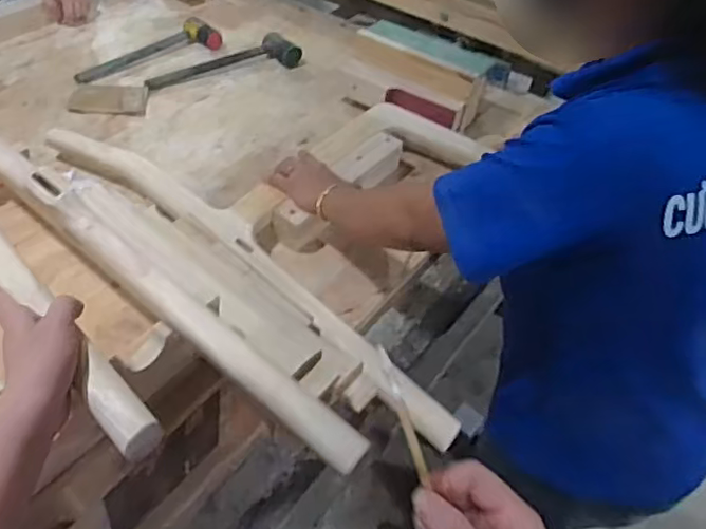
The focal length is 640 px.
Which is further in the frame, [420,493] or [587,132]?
[587,132]

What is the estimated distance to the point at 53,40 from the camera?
129.1 centimetres

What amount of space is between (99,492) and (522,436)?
0.557 meters

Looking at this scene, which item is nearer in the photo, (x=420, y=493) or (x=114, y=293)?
(x=420, y=493)

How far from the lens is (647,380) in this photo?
733 millimetres

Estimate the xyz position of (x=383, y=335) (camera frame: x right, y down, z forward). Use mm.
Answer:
(35, 91, 896)

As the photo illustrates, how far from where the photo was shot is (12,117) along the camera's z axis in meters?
1.103

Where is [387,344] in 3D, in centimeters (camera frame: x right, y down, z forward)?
(4.0, 10.3, 89.1)

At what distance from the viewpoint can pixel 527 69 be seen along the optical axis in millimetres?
1338

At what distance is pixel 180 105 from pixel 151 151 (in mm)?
140

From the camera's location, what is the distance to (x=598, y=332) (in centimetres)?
73.9

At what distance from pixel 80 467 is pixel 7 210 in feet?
1.091

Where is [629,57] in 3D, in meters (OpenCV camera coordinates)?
(0.243, -0.189, 0.609)

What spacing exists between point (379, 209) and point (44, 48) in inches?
37.21

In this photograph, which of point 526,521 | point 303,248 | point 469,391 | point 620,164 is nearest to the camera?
point 526,521

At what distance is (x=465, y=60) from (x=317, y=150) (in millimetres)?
357

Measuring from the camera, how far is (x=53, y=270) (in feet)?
2.148

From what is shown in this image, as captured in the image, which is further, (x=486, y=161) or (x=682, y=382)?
(x=682, y=382)

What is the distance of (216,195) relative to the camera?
1011mm

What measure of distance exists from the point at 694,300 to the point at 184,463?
20.06 inches

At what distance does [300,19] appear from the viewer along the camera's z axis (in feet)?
4.775

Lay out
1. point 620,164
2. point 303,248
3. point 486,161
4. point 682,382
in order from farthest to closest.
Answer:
point 303,248 → point 682,382 → point 486,161 → point 620,164

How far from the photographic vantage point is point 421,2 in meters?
1.346
